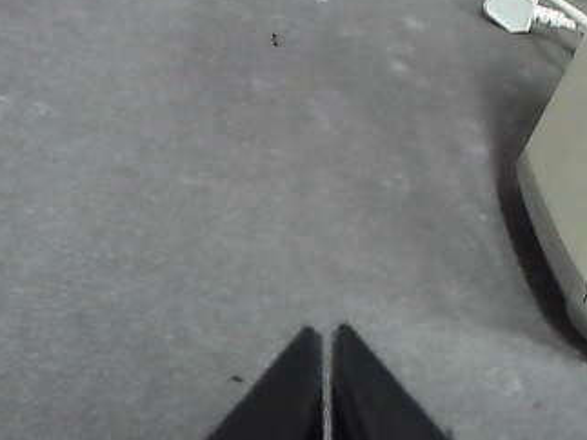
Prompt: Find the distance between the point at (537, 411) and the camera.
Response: It's about 304 millimeters away.

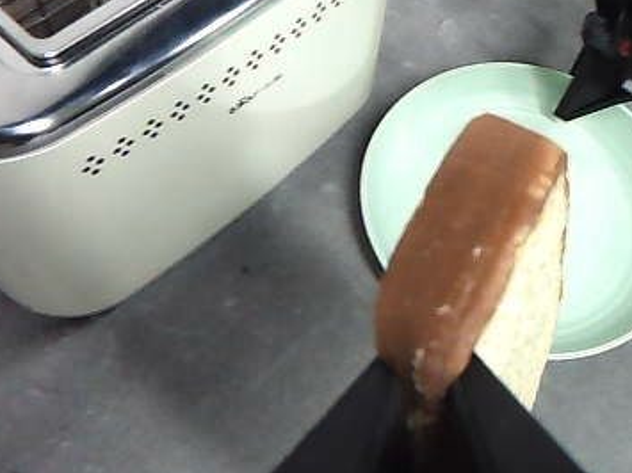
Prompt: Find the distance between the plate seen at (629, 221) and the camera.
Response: It's about 494 millimeters away.

